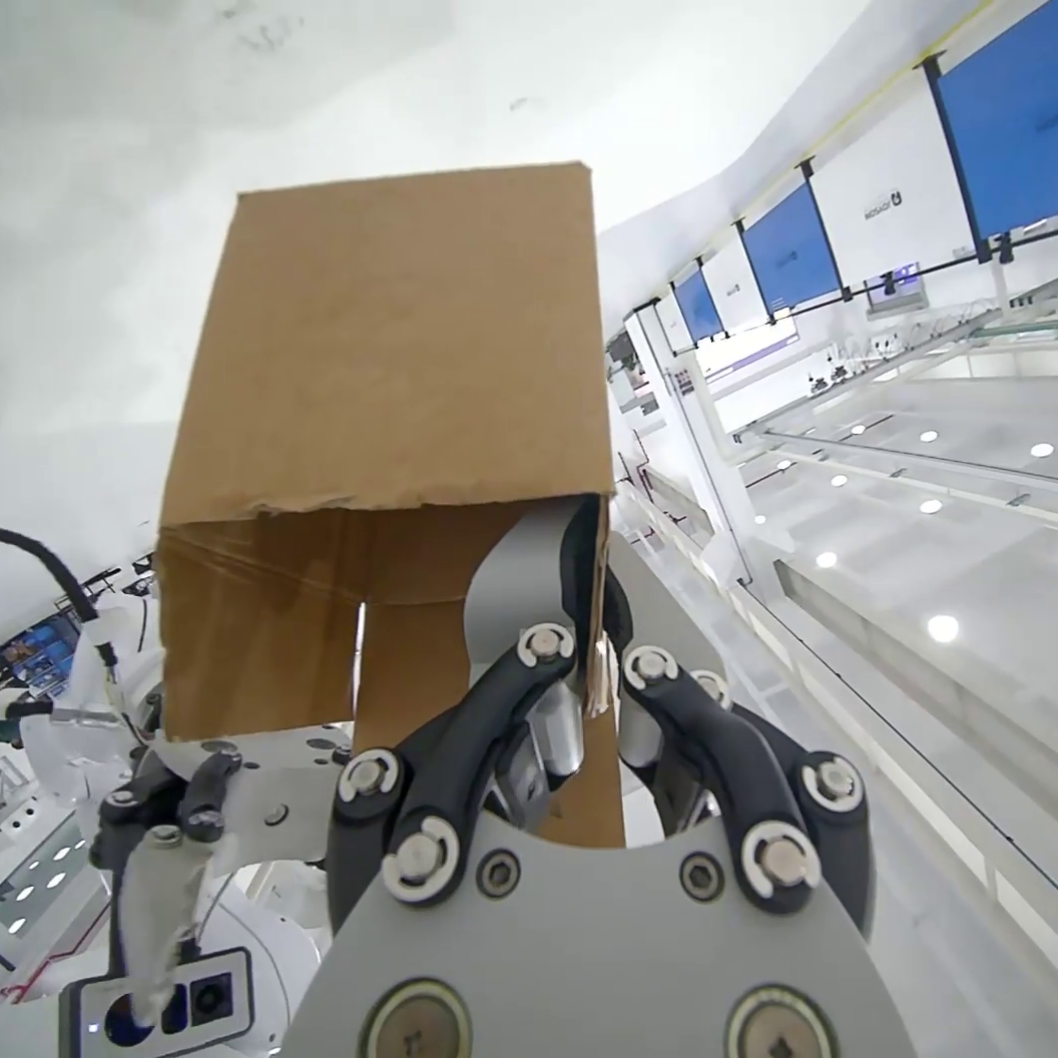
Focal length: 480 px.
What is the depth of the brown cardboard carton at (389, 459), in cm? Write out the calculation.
Physical size ~ 9.8 cm
Opposite edges: (171, 469), (609, 449)
Apparent size = sqrt((609 - 171)**2 + (469 - 449)**2) = 438 px
Distance from the camera = focal length * physical size / apparent size = 480 * 9.8 / 438 = 10.7 cm
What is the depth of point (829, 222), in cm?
331.9
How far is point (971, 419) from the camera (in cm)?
545.9
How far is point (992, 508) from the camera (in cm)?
500.8
